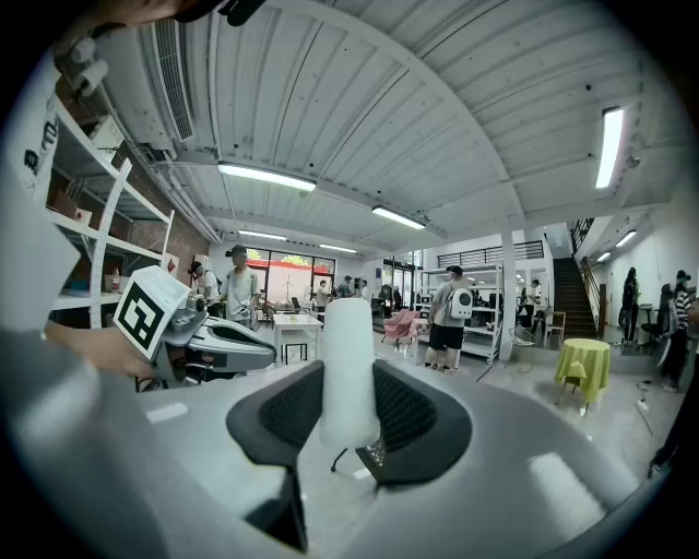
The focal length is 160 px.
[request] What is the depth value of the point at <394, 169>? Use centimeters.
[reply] 194.7 centimeters.
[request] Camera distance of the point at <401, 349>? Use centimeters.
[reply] 334.6 centimeters.
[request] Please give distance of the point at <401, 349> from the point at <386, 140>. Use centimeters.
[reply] 367.2 centimeters.
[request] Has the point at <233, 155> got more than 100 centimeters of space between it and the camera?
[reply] Yes.
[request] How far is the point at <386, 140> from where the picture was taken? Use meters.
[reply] 1.479 meters.
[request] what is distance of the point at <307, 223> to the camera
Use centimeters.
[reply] 386.1 centimeters.
